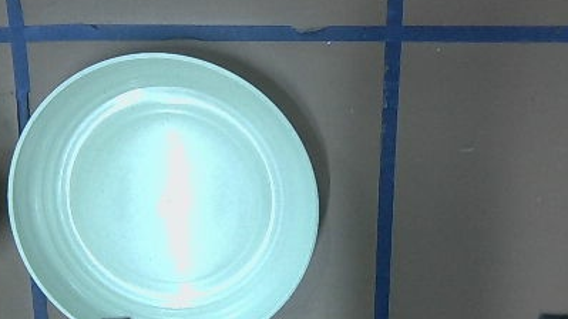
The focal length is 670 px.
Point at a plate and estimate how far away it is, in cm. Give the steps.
Pixel: (165, 200)
Edges: (17, 147), (309, 257)
Span in pixels = √((309 − 17)² + (257 − 147)²) = 312 px
Real span ≈ 19.7 cm
Depth = focal length × real span ÷ span in pixels = 670 × 19.7 ÷ 312 = 42.3 cm
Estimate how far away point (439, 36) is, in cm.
41.5
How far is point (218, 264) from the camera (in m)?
0.45
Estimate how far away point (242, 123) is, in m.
0.42
